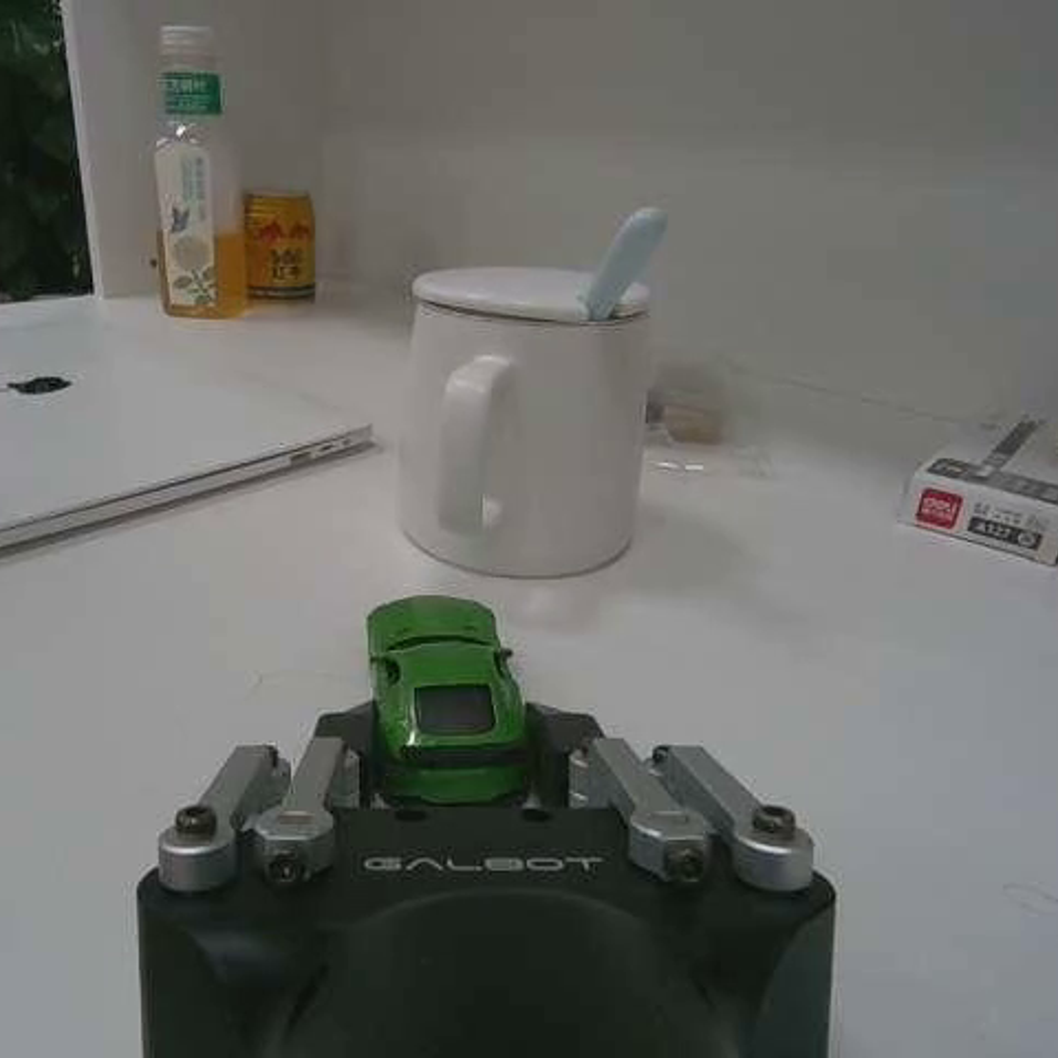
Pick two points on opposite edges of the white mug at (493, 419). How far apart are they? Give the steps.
Physical span ≈ 8.5 cm
Opposite edges: (406, 413), (645, 431)
Apparent span = √((645 − 406)² + (431 − 413)²) = 240 px
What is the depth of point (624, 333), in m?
0.28
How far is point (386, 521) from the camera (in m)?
0.35
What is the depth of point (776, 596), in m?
0.30
